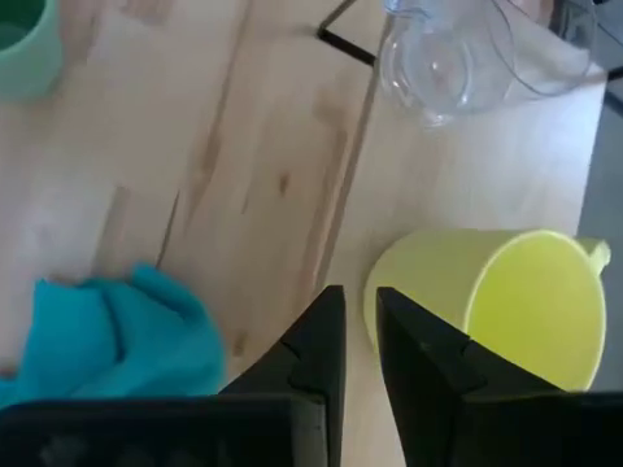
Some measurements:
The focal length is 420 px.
- Which of the yellow mug at column 506, row 283 or the teal cloth at column 122, row 339 is nearest the gripper's fingertips? Format: JSON
- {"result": "yellow mug"}
